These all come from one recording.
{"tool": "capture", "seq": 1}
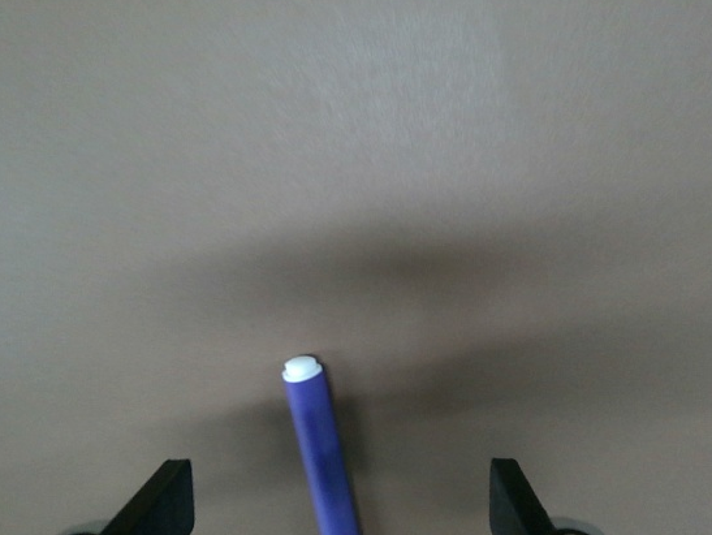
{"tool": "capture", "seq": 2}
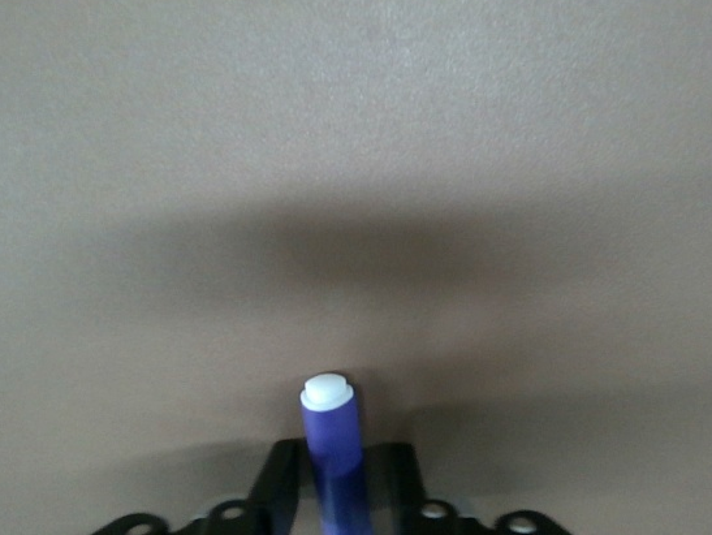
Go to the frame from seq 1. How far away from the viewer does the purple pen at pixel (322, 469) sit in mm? approximately 193mm
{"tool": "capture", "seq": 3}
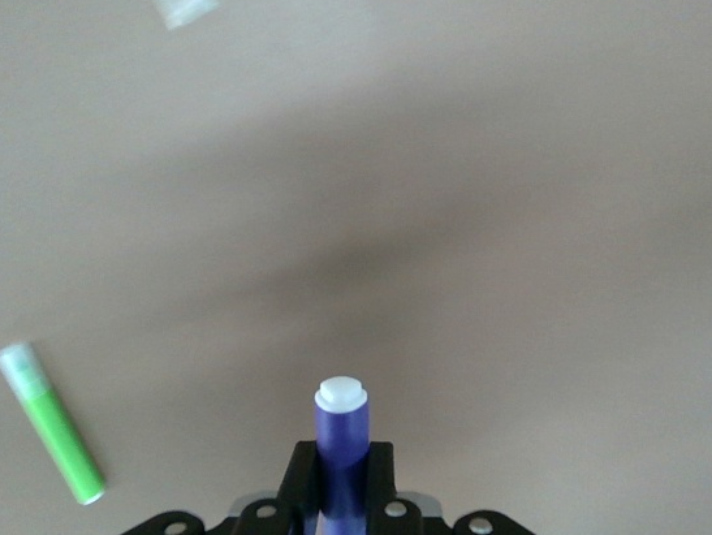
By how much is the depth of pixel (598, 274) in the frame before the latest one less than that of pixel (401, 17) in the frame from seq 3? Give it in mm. 132mm
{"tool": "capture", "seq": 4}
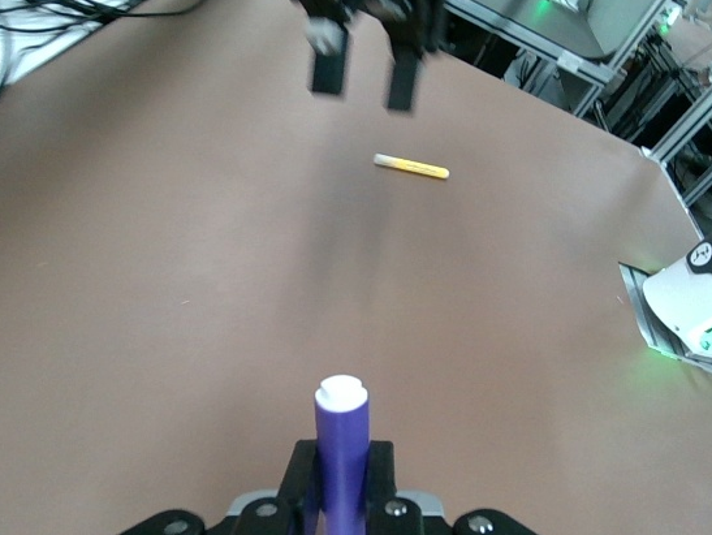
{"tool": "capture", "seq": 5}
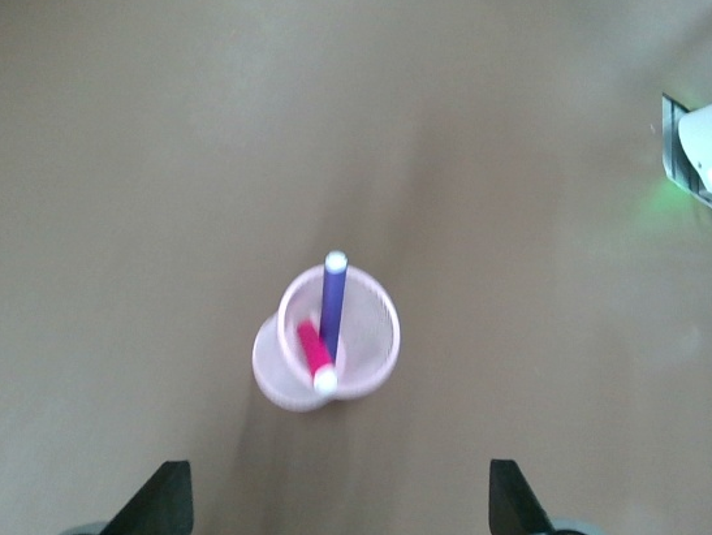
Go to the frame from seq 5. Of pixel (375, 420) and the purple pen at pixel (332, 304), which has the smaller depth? the purple pen at pixel (332, 304)
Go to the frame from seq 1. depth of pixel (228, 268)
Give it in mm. approximately 192mm
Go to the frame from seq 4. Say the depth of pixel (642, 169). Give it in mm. approximately 1123mm
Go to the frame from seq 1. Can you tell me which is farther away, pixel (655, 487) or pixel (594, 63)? pixel (655, 487)
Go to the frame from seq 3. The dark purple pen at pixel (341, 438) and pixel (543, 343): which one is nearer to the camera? the dark purple pen at pixel (341, 438)
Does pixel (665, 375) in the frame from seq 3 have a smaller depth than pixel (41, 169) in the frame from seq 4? yep
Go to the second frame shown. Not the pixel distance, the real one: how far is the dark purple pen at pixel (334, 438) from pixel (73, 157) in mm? approximately 98mm
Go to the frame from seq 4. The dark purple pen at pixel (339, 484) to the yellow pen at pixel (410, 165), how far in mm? approximately 681mm
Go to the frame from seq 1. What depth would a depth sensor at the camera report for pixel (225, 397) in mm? approximately 201mm
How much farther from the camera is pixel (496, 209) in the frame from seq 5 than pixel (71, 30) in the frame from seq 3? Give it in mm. 317mm
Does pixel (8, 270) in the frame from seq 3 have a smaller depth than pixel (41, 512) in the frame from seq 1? nope
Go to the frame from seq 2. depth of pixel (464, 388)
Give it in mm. approximately 141mm
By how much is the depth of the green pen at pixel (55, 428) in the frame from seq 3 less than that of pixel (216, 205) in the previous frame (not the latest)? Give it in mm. 260mm
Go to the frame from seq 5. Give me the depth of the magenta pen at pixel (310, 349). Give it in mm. approximately 352mm
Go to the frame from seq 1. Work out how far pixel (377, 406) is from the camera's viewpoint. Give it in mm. approximately 196mm
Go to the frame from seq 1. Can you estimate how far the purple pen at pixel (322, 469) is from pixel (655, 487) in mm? approximately 132mm
